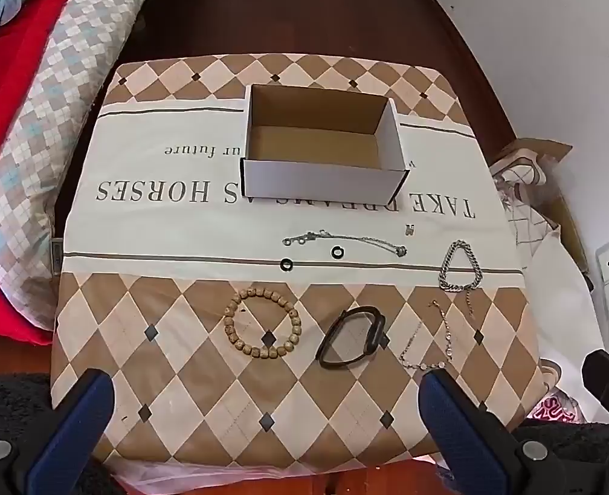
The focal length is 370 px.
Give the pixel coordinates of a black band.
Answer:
(353,338)

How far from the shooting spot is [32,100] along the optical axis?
1.416 feet

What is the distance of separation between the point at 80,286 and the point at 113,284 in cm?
4.1

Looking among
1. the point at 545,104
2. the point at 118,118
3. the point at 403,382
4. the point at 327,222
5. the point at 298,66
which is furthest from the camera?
the point at 545,104

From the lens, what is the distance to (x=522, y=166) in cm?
76.9

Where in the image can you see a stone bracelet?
[431, 342]

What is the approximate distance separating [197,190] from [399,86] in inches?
14.40

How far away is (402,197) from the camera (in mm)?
454

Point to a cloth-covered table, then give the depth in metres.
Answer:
[200,396], 0.326 metres

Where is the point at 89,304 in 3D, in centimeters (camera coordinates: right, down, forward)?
(-22.9, 6.0, 34.6)

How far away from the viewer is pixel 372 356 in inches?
14.46

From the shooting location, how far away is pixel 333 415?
1.103ft

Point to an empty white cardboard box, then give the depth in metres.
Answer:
(322, 139), 0.474 metres

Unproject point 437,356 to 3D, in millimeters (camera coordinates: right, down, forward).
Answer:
(148, 117, 375)

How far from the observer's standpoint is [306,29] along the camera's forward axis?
4.310ft

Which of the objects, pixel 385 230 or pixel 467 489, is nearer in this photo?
pixel 467 489

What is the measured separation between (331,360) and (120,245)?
261 millimetres

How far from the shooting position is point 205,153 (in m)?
0.445

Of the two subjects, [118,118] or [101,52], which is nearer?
[118,118]

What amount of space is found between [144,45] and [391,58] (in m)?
0.958

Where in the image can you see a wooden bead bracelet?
(261, 324)

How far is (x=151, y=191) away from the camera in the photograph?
41.3cm

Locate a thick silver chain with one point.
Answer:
[461,267]
